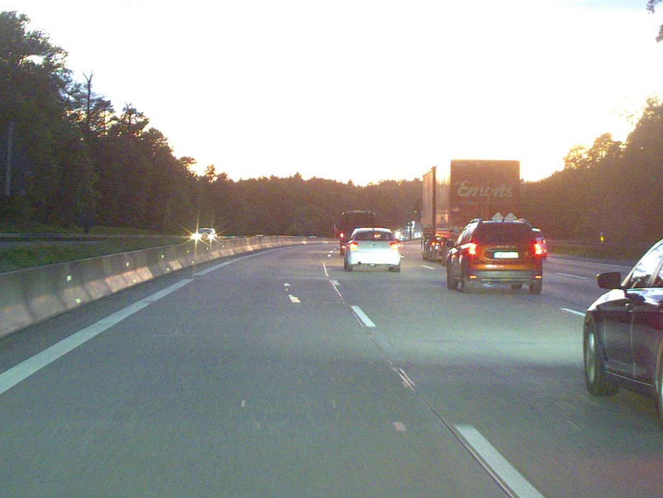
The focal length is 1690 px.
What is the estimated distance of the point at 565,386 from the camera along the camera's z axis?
15.1m

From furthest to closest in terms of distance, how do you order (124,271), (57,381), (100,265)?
(124,271)
(100,265)
(57,381)

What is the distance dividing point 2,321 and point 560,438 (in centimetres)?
1088

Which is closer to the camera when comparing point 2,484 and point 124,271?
point 2,484

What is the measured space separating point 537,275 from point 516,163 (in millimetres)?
25137

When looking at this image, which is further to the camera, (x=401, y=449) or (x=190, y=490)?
(x=401, y=449)

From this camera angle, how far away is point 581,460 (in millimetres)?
10449

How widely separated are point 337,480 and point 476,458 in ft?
4.37

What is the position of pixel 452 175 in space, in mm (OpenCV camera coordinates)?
(4954, -3007, 69342)

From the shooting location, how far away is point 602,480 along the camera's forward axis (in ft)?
31.6

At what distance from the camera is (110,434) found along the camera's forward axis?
1133 centimetres

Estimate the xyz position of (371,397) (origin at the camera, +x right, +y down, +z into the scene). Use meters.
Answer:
(0.33, 1.21, 13.92)

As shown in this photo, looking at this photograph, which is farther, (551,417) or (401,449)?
(551,417)

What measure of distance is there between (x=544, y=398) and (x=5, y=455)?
17.2 feet

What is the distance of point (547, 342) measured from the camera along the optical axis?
20.3 metres

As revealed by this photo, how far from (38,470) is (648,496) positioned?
3469mm

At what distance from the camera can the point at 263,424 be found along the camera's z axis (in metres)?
12.0

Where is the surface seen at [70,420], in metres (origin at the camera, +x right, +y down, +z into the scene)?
(-1.86, 1.21, 12.03)

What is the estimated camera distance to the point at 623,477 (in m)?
9.78

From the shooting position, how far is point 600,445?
11150mm

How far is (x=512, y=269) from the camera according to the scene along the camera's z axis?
35580mm

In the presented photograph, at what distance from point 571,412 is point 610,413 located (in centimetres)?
31

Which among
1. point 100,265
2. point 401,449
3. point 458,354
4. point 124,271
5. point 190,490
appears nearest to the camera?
point 190,490
